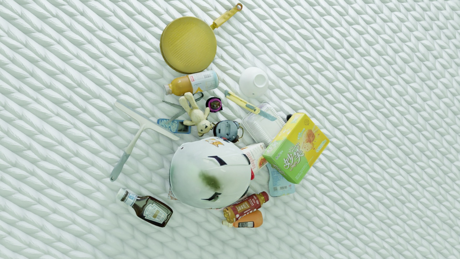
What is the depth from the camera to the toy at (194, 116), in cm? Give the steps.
Opposite edges: (178, 99), (212, 128)
True size across the view: about 15.2 cm
Size in the image = sqrt((212 - 178)^2 + (128 - 99)^2) = 45 px
Focal length: about 330 px
Distance from the camera = focal length * true size / size in the image = 330 * 15.2 / 45 = 111.5 cm
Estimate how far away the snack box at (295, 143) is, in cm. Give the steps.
Opposite edges: (314, 123), (277, 171)
True size across the view: about 21.6 cm
Size in the image = sqrt((314 - 277)^2 + (171 - 123)^2) = 61 px
Distance from the camera = focal length * true size / size in the image = 330 * 21.6 / 61 = 116.9 cm
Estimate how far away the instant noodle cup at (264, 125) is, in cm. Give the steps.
Opposite edges: (248, 113), (271, 141)
True size across the view: about 13.5 cm
Size in the image = sqrt((271 - 248)^2 + (141 - 113)^2) = 36 px
Distance from the camera = focal length * true size / size in the image = 330 * 13.5 / 36 = 123.8 cm
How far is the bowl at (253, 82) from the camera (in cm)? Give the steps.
Opposite edges: (253, 66), (253, 98)
True size across the view: about 11.5 cm
Size in the image = 98 - 66 = 32 px
Distance from the camera = focal length * true size / size in the image = 330 * 11.5 / 32 = 118.6 cm
